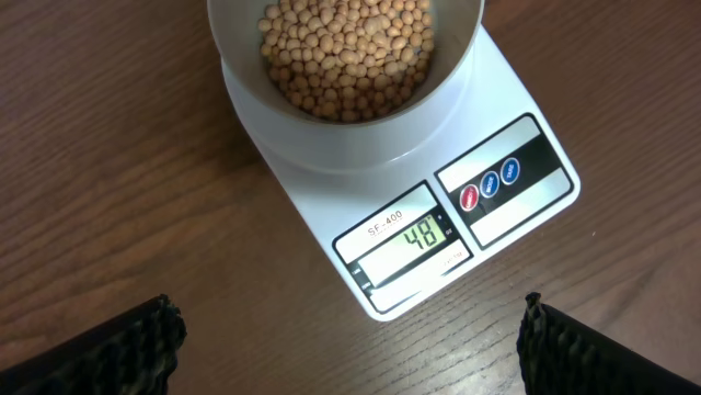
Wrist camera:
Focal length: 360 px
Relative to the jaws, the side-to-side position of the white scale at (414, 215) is 3.7 cm right.
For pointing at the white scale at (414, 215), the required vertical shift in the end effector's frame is down.
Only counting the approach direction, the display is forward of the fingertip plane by 10.9 cm.
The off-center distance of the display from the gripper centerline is 4.2 cm right.
